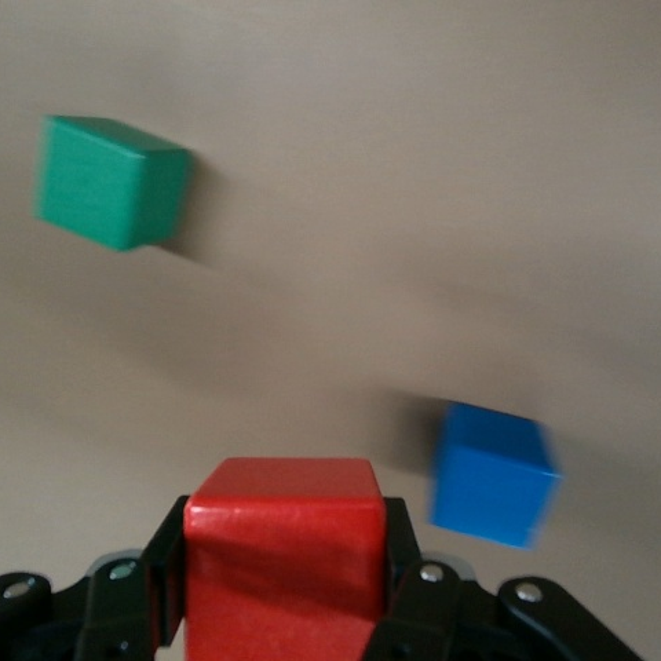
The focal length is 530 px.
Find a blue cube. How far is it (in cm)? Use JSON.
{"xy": [496, 482], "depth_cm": 25.2}
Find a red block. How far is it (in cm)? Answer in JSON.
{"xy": [285, 533], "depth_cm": 13.5}
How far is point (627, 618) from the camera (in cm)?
31.8
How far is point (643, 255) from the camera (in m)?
0.252
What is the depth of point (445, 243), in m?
0.268
